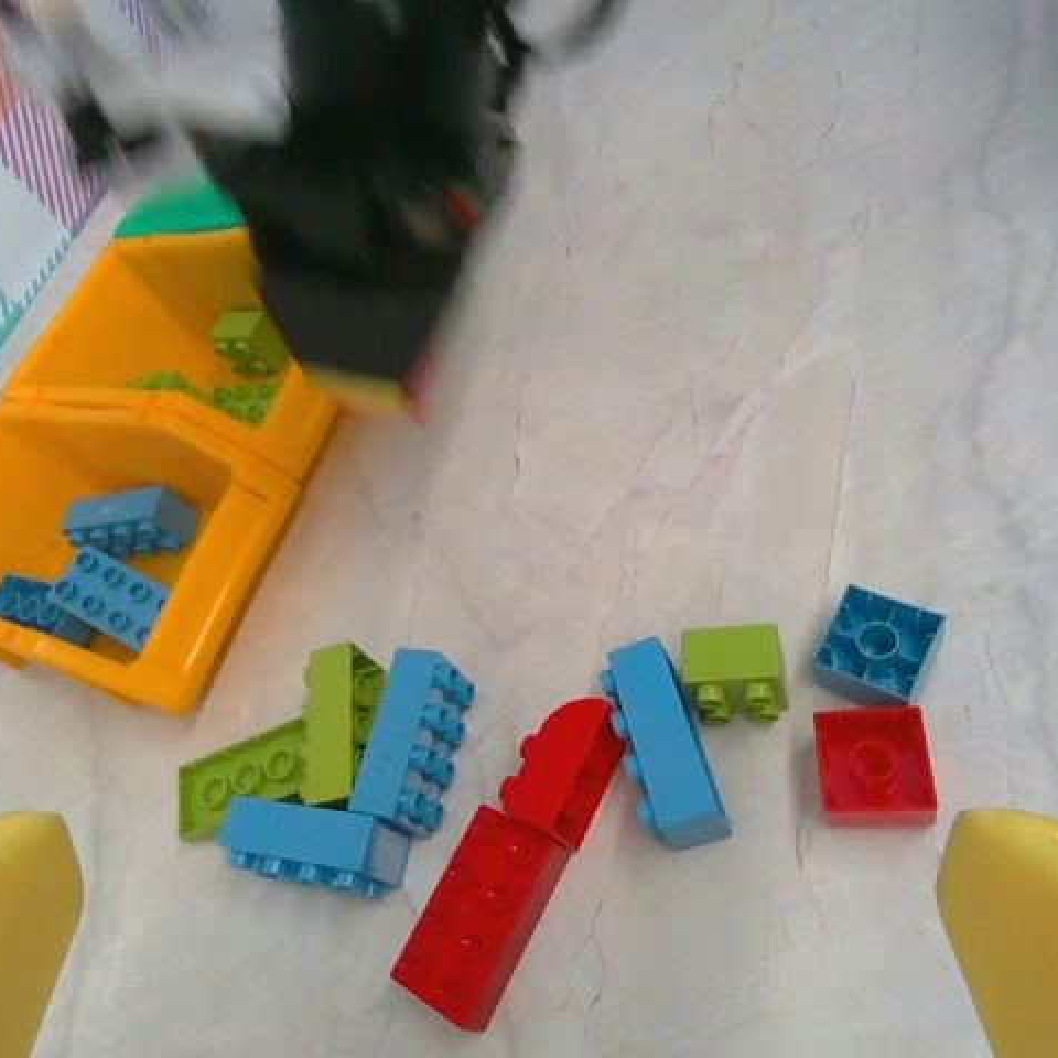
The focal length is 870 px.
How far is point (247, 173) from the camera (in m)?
0.220
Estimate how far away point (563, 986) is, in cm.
28.0
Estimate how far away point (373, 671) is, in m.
0.362
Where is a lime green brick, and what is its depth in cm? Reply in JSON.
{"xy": [730, 666], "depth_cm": 28.3}
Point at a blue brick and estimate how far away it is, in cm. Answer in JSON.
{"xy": [682, 810], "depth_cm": 26.5}
